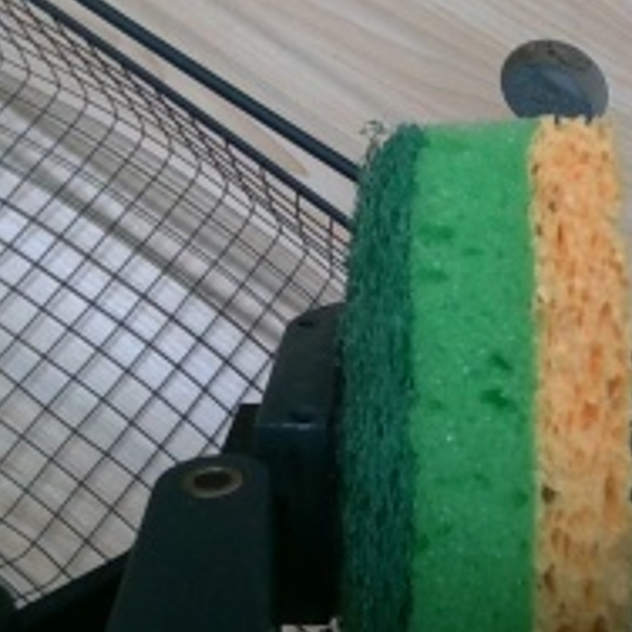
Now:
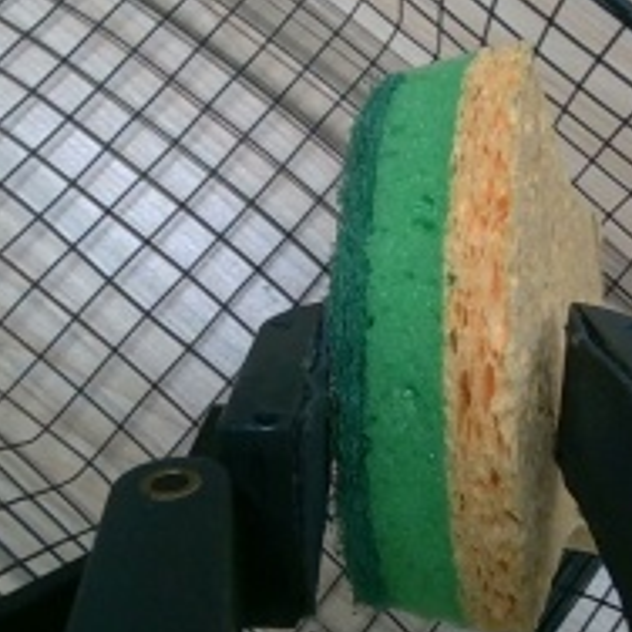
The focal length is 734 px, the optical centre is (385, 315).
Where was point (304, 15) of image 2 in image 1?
[187, 201]
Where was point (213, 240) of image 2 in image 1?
[121, 373]
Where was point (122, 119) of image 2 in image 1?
[54, 286]
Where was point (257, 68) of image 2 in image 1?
[154, 244]
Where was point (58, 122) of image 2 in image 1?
[5, 292]
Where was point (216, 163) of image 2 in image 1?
[124, 316]
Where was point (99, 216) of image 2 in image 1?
[37, 361]
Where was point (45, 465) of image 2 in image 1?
[1, 547]
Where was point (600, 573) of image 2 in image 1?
hidden
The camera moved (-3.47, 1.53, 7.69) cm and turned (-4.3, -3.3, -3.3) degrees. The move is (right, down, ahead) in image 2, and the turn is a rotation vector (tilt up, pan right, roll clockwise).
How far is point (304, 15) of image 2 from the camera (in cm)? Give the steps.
Same point in image 1: (187, 201)
Lens distortion: small
With the camera's turn undone = (187, 201) rotated by (4.3, 3.3, 3.3) degrees = (238, 136)
Shift in y = 136 - 15 = 121 px
Pixels from centre = 136 - 315 = -179 px
Depth = (focal length * move down - pixels from centre * move ahead) / shift = (734 * 1.53 - (-179) * 7.69) / 121 = (1123.02 - (-1376.51)) / 121 = 2499.53 / 121 = 20.7 cm
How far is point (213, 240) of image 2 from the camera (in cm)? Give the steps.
Same point in image 1: (121, 373)
Lens distortion: small
With the camera's turn undone = (121, 373) rotated by (4.3, 3.3, 3.3) degrees = (167, 303)
Shift in y = 303 - 240 = 63 px
Pixels from centre = 303 - 315 = -12 px
Depth = (focal length * move down - pixels from centre * move ahead) / shift = (734 * 1.53 - (-12) * 7.69) / 63 = (1123.02 - (-92.28)) / 63 = 1215.3 / 63 = 19.3 cm
